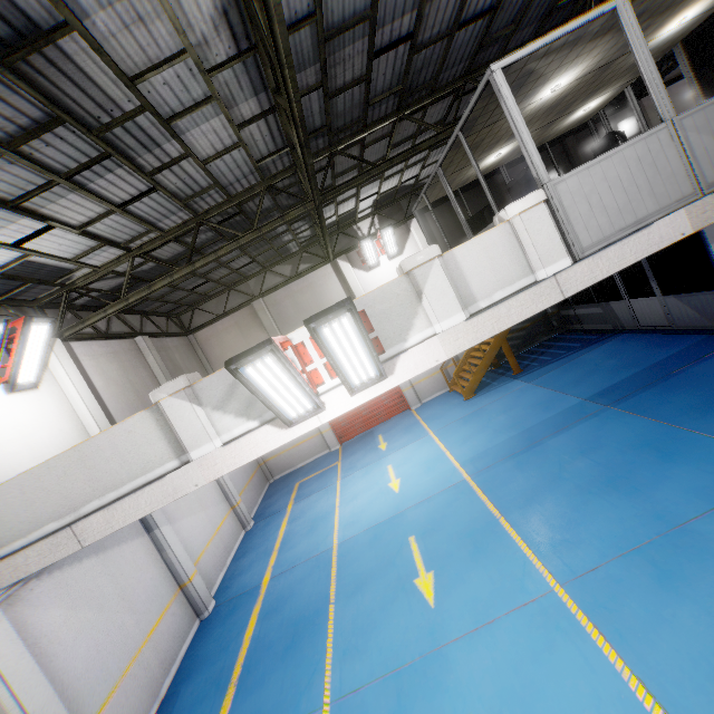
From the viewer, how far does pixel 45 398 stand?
803 cm

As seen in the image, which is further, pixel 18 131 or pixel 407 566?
pixel 407 566

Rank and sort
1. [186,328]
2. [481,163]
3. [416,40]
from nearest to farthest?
[416,40] → [481,163] → [186,328]

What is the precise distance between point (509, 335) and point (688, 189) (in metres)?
12.4

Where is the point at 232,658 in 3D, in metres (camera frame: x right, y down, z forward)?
(-2.54, 6.16, 7.29)

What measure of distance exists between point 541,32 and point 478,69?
1.80 meters

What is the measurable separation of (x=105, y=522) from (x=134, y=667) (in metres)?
4.06

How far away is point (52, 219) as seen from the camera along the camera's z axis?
21.7 feet

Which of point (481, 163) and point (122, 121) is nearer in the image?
point (122, 121)

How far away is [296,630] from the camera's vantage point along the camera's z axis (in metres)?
7.15

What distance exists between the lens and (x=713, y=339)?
980 centimetres

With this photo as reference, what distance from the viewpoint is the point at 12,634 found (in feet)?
17.5

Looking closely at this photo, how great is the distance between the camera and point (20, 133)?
4762 millimetres

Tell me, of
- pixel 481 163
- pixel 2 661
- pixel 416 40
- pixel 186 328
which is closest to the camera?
pixel 2 661

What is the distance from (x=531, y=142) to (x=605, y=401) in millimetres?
7437

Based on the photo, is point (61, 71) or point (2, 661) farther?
point (2, 661)

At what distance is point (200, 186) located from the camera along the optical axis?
7957mm

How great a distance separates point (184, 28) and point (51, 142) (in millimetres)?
2513

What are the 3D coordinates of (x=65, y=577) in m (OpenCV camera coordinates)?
(-5.40, 4.08, 6.61)

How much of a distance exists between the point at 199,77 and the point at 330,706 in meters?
9.57

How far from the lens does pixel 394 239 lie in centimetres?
1605

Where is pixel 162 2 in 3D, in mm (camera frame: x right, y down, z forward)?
(-2209, -4019, 4051)

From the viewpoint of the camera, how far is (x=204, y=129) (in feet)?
20.9
